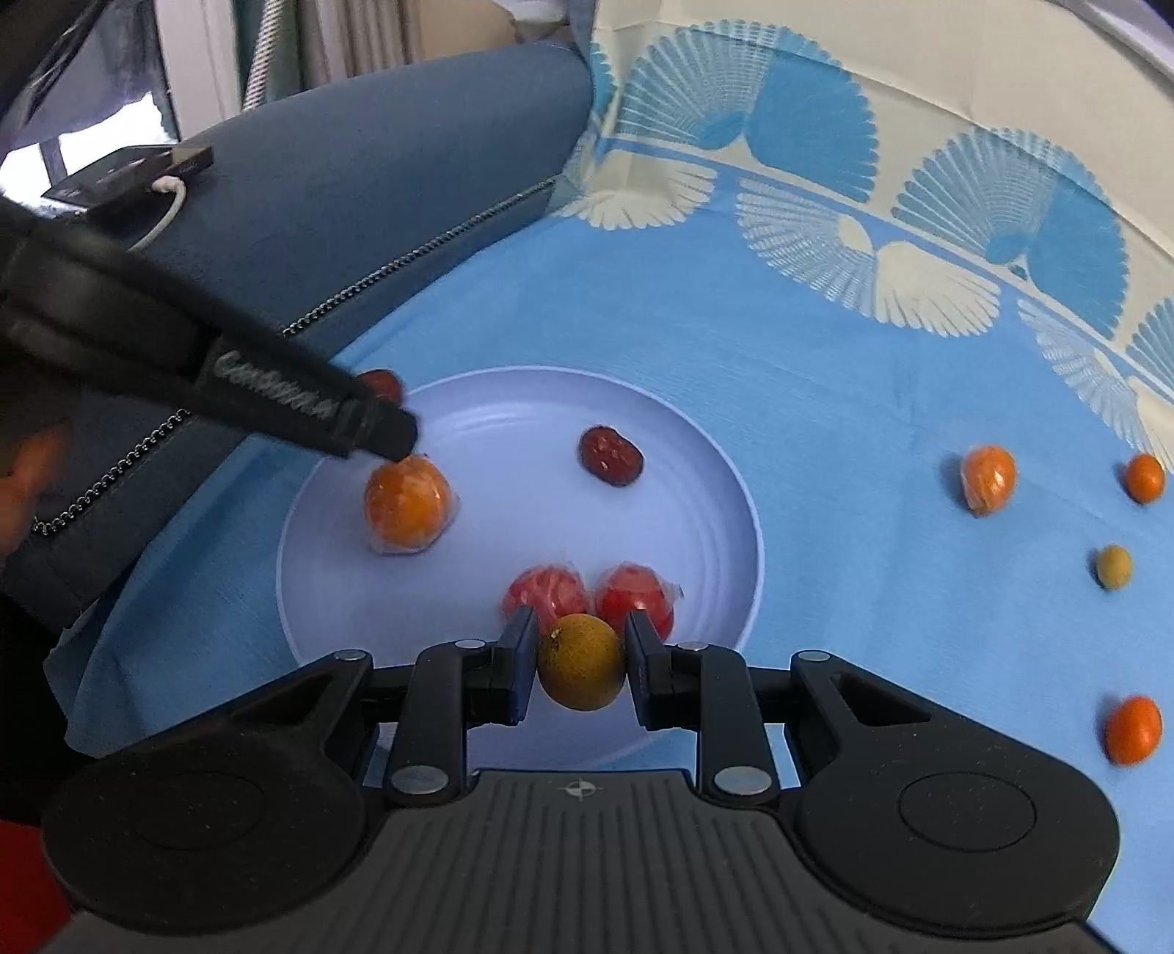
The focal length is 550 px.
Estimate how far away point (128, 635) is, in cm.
18.8
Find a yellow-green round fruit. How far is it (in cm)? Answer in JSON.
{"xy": [580, 657], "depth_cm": 12.4}
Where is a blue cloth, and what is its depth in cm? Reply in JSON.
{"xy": [845, 419], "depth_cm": 30.2}
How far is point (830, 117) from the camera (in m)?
0.397
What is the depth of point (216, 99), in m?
0.638
